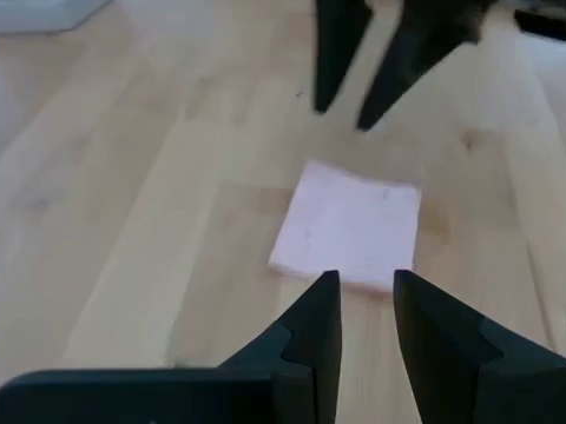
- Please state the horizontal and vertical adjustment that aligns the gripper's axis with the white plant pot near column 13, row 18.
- To line the gripper up with the white plant pot near column 13, row 18 in its own frame, it should move 262 mm left and 101 mm up.
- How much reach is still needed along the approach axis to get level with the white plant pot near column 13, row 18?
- In the pointing direction, the distance still to close between the jaws and the white plant pot is 238 mm.
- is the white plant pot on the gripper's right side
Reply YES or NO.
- NO
